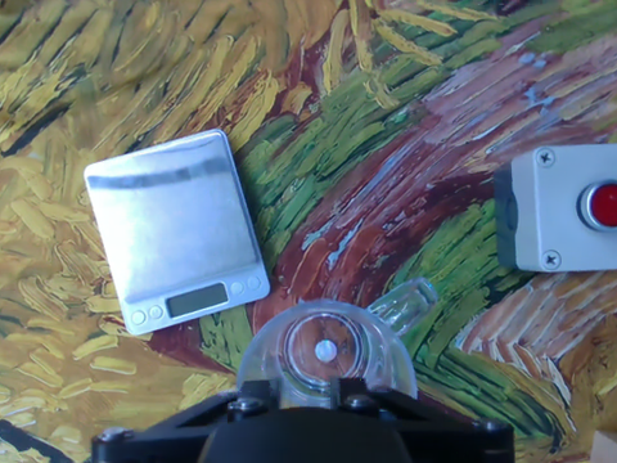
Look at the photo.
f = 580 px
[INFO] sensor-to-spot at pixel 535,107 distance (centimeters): 42.4
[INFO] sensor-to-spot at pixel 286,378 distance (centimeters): 41.3
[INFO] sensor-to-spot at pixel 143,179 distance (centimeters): 41.5
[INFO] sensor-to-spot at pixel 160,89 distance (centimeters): 42.6
